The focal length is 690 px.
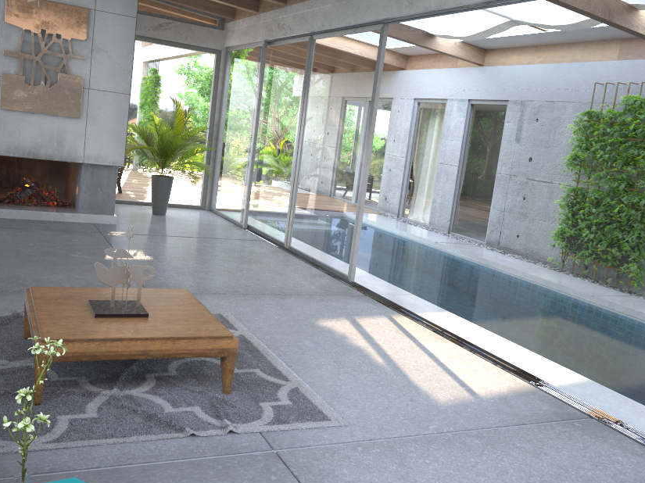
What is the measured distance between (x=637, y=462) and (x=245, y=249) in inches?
224

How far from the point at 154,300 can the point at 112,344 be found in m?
0.85

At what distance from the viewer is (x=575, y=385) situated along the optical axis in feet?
16.1

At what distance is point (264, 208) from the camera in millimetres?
9885

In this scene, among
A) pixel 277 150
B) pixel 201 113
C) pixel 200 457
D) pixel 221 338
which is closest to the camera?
pixel 200 457

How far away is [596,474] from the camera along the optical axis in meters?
3.53

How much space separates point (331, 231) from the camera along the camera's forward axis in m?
7.96

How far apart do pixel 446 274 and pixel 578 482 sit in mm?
5681

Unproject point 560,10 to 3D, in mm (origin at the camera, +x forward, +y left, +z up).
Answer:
(8309, -2888, 2808)

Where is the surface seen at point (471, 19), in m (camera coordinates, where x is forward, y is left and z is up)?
(9.92, -2.16, 3.20)

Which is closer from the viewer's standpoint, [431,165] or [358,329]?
[358,329]

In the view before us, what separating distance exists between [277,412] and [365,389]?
2.42ft

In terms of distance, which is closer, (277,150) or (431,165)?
(277,150)

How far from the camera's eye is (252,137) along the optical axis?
10242 mm

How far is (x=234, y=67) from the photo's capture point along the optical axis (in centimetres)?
1116

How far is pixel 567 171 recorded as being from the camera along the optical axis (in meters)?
9.89

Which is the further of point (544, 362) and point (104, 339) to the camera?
point (544, 362)

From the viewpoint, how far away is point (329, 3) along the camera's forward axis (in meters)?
7.90

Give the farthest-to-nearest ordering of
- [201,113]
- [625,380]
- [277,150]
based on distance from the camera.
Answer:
[201,113], [277,150], [625,380]

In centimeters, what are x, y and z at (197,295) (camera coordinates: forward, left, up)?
(612, 109, -48)

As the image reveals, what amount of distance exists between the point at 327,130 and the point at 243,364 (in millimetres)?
4275

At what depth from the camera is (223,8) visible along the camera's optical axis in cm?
1090

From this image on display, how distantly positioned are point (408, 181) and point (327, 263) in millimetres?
6634
